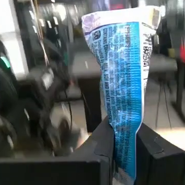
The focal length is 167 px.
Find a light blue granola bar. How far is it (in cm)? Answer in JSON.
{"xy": [122, 67], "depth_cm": 7.8}
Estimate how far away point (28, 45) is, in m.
3.273
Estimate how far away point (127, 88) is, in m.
0.078
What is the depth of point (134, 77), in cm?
7.7
